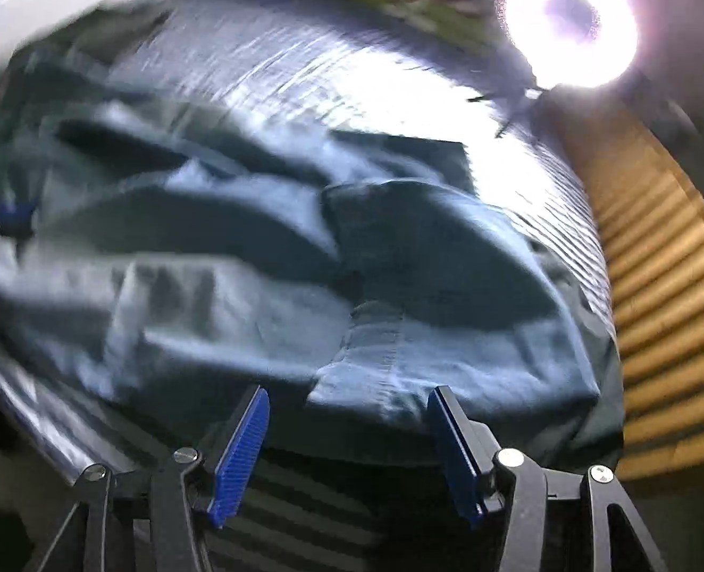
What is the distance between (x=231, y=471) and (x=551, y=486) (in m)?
0.084

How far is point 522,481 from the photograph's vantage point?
0.193 feet

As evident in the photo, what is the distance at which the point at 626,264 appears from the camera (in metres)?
0.434

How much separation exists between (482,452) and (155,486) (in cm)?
8.4

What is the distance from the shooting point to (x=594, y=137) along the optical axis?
0.626 metres

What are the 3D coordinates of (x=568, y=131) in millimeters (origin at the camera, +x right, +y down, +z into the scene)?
(647, -469, 745)

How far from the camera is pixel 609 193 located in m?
0.535

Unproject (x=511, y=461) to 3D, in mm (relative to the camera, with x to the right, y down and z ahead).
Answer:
(40, 43, 67)

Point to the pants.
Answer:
[238,268]

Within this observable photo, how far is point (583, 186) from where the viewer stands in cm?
64.1

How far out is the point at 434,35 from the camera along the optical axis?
105.2 centimetres

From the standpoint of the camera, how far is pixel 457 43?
1076 millimetres

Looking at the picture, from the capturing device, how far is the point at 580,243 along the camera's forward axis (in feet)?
1.576

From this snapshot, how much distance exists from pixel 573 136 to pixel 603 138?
0.457 feet
